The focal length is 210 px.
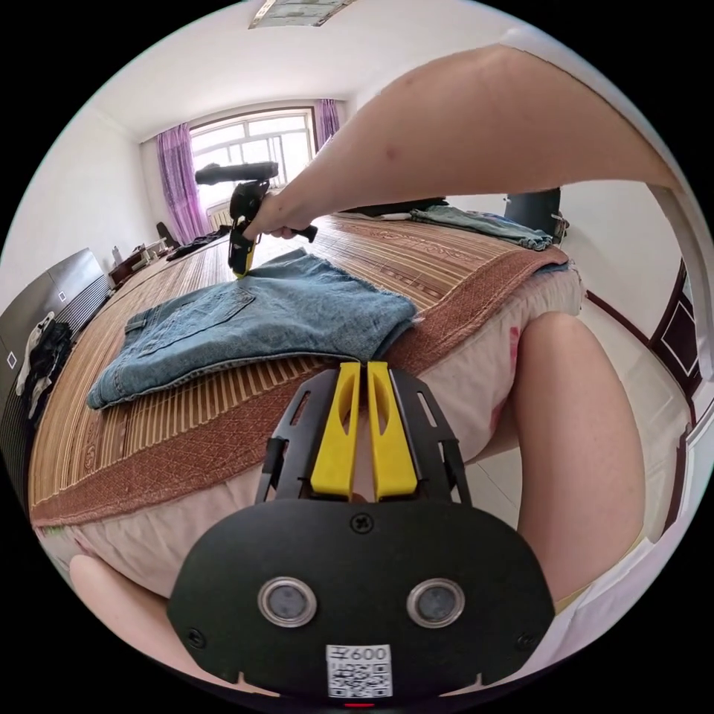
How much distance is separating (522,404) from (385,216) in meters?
1.01

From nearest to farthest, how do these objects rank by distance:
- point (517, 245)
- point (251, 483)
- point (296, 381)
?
point (251, 483) → point (296, 381) → point (517, 245)

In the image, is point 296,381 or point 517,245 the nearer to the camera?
point 296,381

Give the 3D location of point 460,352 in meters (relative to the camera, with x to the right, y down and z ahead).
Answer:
(0.156, -0.016, 0.307)

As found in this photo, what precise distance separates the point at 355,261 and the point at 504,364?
467 mm

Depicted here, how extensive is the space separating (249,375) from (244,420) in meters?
0.08

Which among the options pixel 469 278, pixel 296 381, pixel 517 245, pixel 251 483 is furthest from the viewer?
pixel 517 245

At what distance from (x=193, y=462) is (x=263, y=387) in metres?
0.15

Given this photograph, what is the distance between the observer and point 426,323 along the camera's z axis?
34.6 cm

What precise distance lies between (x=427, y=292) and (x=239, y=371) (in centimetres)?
38.9

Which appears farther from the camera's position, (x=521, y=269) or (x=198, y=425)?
(x=521, y=269)

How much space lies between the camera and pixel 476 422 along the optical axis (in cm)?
31.8

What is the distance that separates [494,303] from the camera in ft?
1.10

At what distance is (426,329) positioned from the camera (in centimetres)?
33.6

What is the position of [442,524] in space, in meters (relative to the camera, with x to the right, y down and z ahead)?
(0.023, 0.045, 0.045)

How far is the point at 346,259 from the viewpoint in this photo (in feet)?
1.93

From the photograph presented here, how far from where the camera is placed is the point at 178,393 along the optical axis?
29.0cm

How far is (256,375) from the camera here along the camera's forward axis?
311 millimetres

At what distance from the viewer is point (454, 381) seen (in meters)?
0.30

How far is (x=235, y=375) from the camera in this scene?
314 millimetres

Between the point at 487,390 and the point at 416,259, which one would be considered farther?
the point at 416,259

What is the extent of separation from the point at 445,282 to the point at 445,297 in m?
0.05

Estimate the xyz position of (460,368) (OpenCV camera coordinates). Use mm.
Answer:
(153, 9, 303)
